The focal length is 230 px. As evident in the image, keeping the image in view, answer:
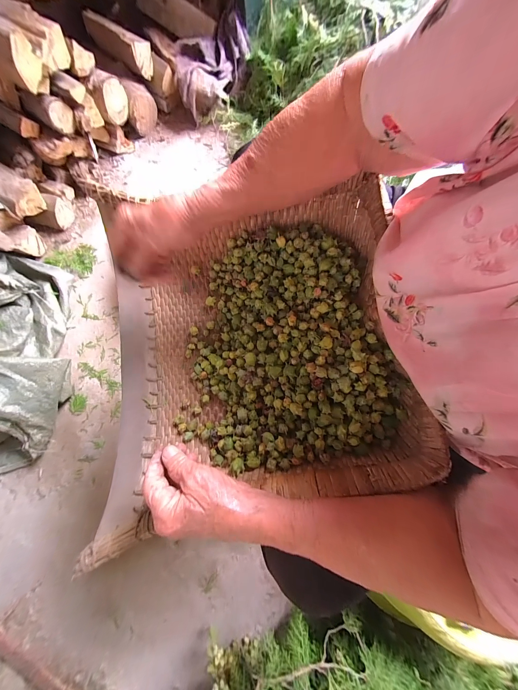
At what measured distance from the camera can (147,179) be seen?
83.6cm

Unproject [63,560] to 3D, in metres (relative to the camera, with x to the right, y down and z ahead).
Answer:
(-0.493, 0.545, 0.581)

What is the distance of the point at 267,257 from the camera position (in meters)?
0.355

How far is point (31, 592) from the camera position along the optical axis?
0.573m

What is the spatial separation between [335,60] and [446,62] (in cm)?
85.7

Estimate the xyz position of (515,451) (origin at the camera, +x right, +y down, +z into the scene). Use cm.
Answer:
(21.5, 8.9, 19.3)

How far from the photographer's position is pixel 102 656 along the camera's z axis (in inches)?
21.48

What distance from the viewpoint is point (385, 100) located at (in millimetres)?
187

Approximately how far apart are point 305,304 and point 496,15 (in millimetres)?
252

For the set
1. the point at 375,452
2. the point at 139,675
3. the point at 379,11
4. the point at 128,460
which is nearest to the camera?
the point at 375,452

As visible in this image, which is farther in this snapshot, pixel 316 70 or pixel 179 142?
pixel 179 142

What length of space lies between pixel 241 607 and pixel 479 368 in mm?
812

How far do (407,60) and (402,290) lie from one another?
180 millimetres

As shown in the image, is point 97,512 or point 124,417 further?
point 97,512

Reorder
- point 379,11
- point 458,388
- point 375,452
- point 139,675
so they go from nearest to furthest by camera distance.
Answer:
1. point 458,388
2. point 375,452
3. point 139,675
4. point 379,11

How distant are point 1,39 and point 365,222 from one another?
852mm

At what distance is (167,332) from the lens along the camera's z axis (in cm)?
39.5

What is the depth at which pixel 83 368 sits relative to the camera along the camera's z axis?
0.697 metres

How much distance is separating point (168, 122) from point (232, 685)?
1.650 metres

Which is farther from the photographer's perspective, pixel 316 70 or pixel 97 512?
pixel 316 70

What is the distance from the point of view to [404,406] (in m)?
0.297

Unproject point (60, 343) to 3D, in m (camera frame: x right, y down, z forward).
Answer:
(-0.585, -0.004, 0.680)

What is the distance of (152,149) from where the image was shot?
2.774ft
